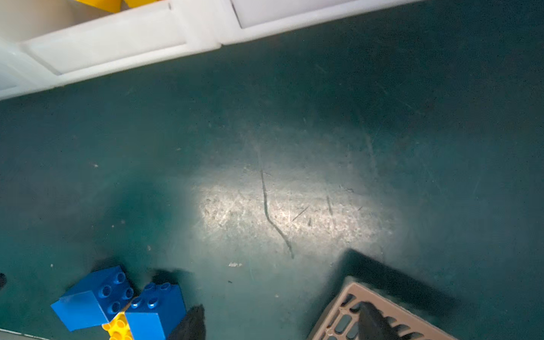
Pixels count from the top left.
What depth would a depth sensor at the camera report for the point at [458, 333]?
About 19.0 centimetres

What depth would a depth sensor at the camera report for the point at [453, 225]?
About 17.1 centimetres

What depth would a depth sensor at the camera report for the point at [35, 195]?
About 23.1 centimetres

